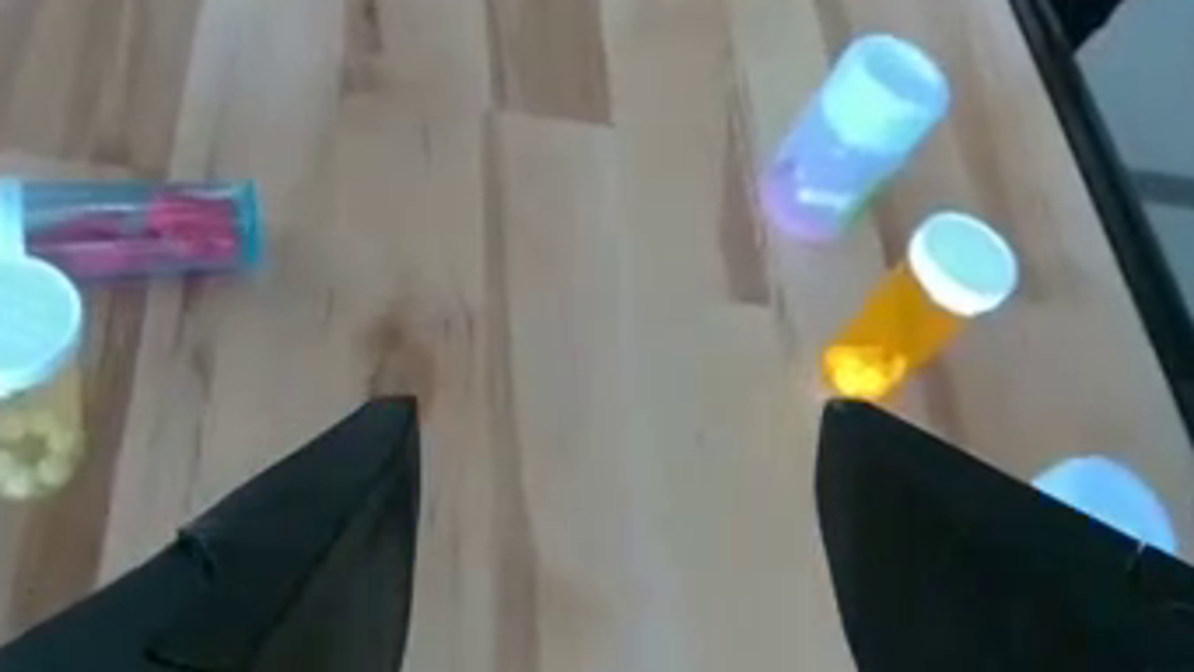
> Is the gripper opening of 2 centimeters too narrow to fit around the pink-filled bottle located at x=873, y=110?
yes
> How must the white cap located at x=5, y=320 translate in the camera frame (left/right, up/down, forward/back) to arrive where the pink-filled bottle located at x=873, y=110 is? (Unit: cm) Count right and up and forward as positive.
(+19.5, +5.4, +11.2)
